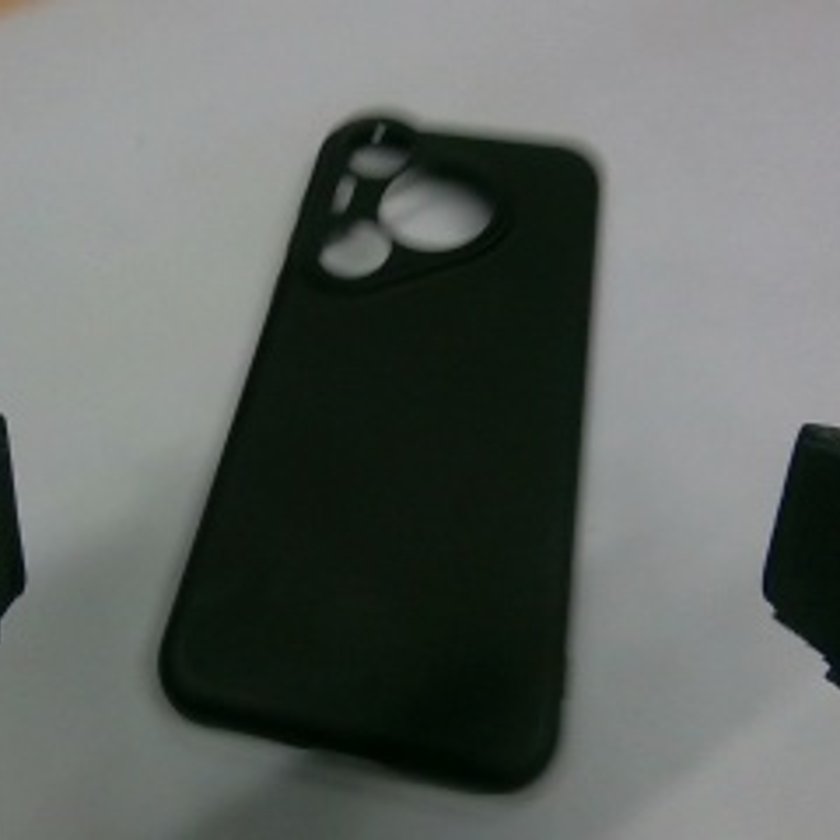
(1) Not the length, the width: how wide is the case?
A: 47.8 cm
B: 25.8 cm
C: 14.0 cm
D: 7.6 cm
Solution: D
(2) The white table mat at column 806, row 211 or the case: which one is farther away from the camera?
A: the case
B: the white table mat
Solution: B
